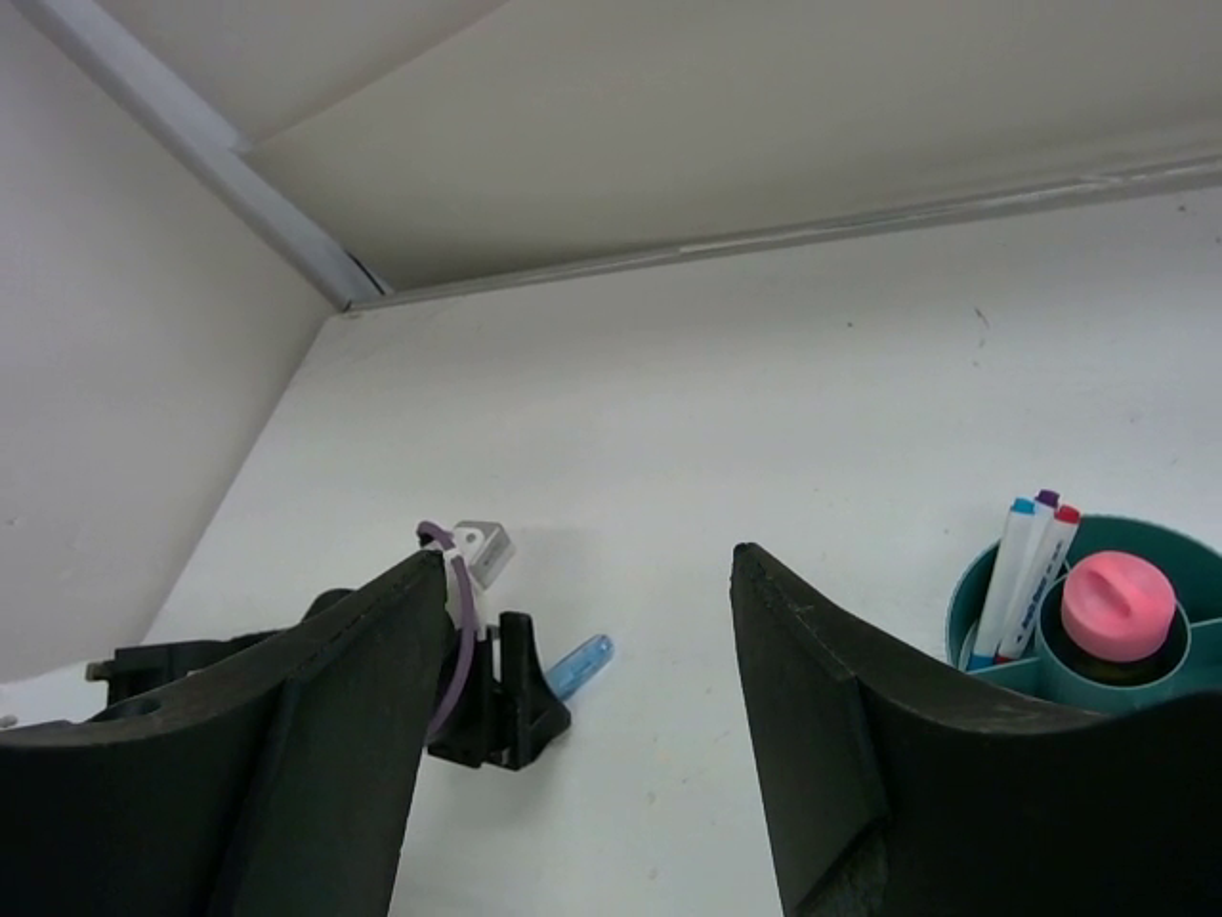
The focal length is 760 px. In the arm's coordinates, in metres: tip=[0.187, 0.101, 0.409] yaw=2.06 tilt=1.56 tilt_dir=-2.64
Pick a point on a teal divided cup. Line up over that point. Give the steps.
Teal divided cup: at (1190, 564)
Spot straight below the gripper: (878, 893)
Error right in the image ≈ 0.197 m
Error up in the image ≈ 0.123 m
Image right, in the arm's axes = (cos(yaw), sin(yaw)) = (cos(2.06), sin(2.06)) = (-0.470, 0.883)
Image up, in the arm's axes = (-sin(yaw), cos(yaw)) = (-0.883, -0.470)
Move = error right × image right + error up × image up = 0.197 × (-0.470, 0.883) + 0.123 × (-0.883, -0.470) = (-0.201, 0.116) m
Goal = tip + move = (0.187, 0.101) + (-0.201, 0.116) = (-0.014, 0.217) m
Distance to move = √((-0.201)² + 0.116²) = 0.232 m
Lined up before the move (within 0.02 m)? 0.232 ≥ 0.02, so no
